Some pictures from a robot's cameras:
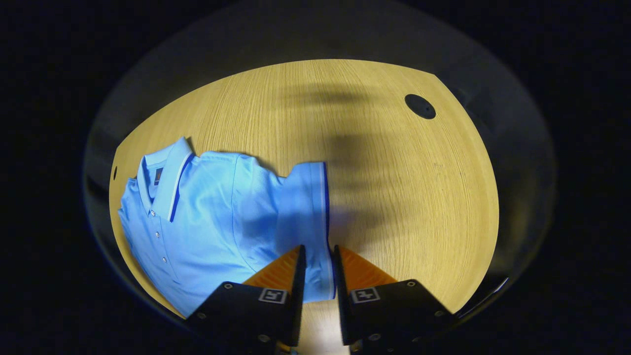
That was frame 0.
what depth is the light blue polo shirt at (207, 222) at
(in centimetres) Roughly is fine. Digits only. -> 14
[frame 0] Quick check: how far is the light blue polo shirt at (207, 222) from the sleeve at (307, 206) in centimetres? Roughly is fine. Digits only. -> 12
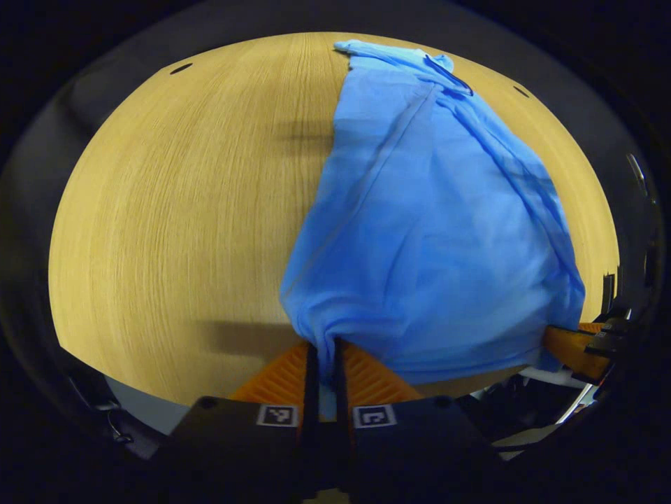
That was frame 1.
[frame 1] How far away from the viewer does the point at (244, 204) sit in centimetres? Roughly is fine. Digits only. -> 16
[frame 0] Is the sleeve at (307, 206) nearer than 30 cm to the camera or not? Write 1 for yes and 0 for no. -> 1
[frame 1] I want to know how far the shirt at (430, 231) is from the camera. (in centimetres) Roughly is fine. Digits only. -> 16
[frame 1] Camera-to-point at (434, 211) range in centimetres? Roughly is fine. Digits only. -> 16
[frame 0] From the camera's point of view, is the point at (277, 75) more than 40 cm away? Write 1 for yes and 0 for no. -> 0
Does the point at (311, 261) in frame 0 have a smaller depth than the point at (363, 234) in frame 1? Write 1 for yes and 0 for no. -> 1
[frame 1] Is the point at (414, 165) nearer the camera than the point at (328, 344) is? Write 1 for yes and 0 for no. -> 0
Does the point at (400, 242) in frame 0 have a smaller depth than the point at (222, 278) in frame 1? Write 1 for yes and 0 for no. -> 1
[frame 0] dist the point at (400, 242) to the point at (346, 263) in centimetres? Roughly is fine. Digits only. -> 6
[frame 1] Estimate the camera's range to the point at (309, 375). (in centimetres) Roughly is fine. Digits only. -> 10
